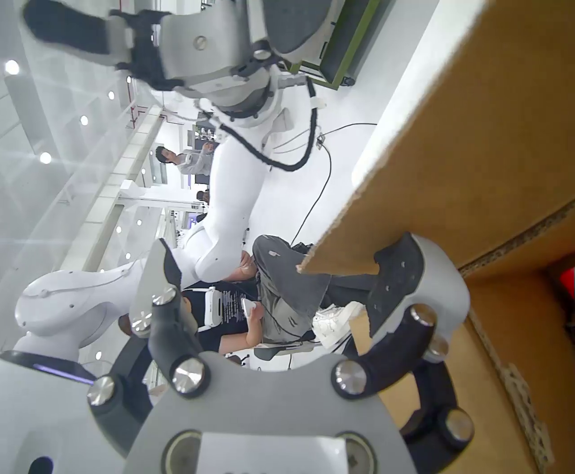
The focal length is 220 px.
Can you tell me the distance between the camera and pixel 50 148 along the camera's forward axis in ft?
12.47

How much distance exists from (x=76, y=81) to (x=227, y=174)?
6310mm

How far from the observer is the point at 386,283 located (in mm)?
90

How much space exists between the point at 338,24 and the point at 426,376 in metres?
1.83

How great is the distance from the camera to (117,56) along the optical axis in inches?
4.93

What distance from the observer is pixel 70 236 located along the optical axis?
419.2cm

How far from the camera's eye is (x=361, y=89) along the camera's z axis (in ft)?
4.30

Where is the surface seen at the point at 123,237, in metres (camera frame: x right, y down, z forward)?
(-3.530, 0.155, 4.785)

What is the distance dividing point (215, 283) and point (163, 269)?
103.6 centimetres

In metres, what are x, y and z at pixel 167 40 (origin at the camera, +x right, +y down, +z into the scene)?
(-0.075, -0.128, 0.136)

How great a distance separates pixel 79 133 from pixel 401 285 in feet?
21.32

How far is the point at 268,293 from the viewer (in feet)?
3.36

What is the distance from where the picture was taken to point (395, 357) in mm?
61

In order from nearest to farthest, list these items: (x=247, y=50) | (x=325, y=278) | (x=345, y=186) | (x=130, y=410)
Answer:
(x=130, y=410) < (x=247, y=50) < (x=325, y=278) < (x=345, y=186)

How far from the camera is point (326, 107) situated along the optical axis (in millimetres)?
1728

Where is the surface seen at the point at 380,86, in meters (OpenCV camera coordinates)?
(0.570, -0.813, 1.157)

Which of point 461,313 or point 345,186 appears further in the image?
point 345,186

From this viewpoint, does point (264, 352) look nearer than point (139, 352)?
No

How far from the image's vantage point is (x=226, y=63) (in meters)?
0.14

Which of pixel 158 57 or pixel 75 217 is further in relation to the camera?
pixel 75 217

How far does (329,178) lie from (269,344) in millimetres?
1212

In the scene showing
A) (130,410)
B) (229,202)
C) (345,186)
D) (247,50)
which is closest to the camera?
(130,410)

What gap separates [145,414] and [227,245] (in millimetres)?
374
